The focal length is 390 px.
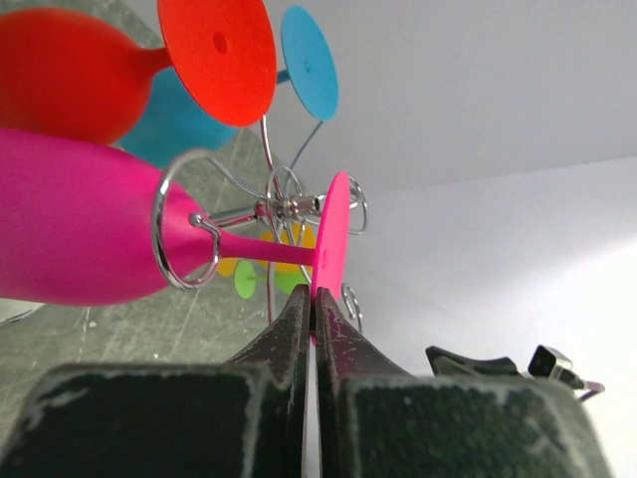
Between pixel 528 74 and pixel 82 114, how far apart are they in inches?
26.83

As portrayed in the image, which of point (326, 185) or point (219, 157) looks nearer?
point (219, 157)

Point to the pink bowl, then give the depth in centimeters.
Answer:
[80,228], 15.6 centimeters

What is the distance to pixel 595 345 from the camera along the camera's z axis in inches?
30.61

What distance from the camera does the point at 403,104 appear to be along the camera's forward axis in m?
0.734

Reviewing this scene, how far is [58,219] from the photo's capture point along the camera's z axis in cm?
15.3

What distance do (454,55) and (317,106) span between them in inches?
18.28

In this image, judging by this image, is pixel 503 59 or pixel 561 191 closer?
pixel 503 59

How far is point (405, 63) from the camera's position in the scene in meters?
0.638

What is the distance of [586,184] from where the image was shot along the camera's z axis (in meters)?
0.872

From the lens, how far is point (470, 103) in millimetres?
718

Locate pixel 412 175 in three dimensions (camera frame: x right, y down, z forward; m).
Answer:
(0.240, -0.166, 0.981)

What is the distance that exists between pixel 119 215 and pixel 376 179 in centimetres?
90.0

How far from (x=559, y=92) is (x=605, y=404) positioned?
597 millimetres

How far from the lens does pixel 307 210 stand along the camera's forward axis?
23.7 centimetres

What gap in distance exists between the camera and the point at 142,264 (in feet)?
0.548

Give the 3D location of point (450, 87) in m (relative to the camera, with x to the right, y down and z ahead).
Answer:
(0.235, -0.273, 0.683)

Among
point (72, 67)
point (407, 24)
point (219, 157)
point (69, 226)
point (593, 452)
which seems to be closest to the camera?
point (593, 452)
